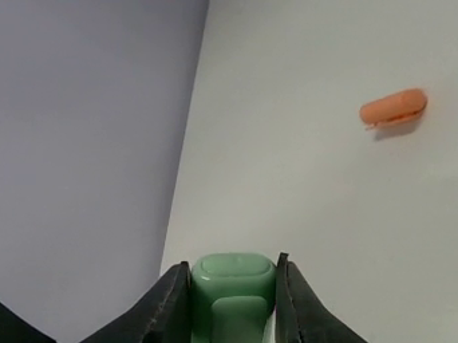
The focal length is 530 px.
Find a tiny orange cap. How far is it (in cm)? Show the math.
Position in the image: (403, 106)
Endpoints: (360, 117), (426, 100)
Span in pixels = √((426 - 360)² + (117 - 100)²) = 68 px
True span ≈ 4.4 cm
Distance = focal length × true span / span in pixels = 530 × 4.4 / 68 = 34.3 cm
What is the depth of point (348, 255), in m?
0.359
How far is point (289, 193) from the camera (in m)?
0.450
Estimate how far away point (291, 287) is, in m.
0.124
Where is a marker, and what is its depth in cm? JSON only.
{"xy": [231, 283], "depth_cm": 13.7}
